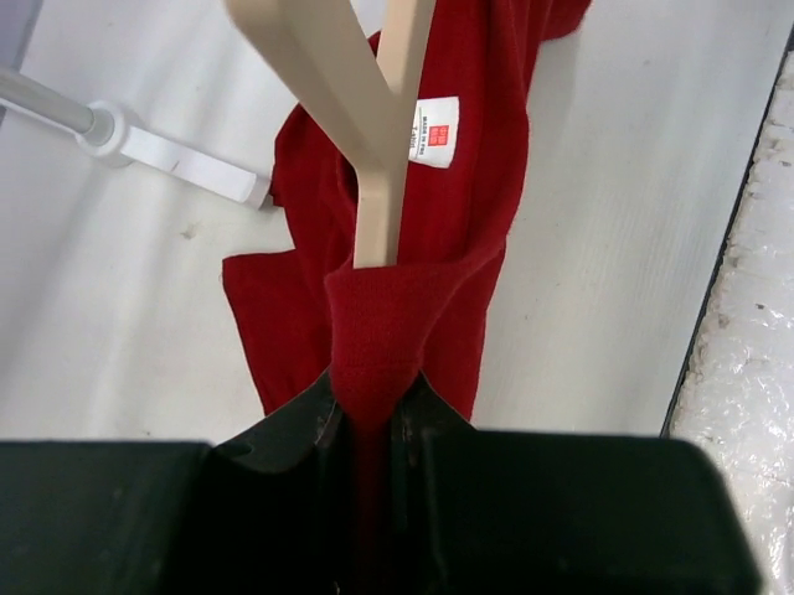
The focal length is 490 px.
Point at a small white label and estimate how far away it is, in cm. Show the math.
Location: (434, 135)
Edge pixels: (430, 165), (438, 98)
Apparent size = sqrt((438 - 430)^2 + (165 - 98)^2) = 67 px
True size: about 2.2 cm
Depth = focal length * true size / apparent size = 490 * 2.2 / 67 = 16.1 cm
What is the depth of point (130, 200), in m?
0.475
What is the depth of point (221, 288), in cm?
44.8
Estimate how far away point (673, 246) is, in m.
0.373
